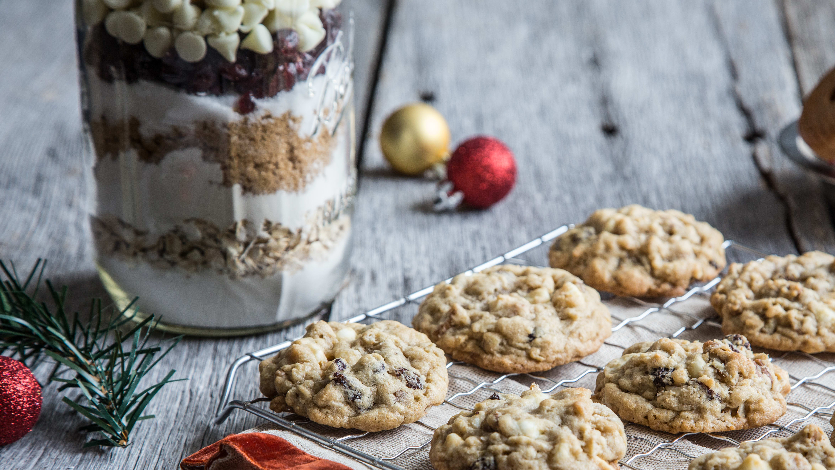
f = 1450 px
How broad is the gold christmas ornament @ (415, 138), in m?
about 0.031 m
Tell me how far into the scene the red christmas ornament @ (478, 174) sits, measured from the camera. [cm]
about 62.8 cm
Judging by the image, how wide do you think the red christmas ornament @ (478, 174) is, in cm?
about 2.9 cm
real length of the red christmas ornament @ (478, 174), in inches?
about 1.6 in
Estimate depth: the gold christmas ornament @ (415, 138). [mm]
about 654 mm
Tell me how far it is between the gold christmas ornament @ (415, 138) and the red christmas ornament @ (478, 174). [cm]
about 4.4 cm
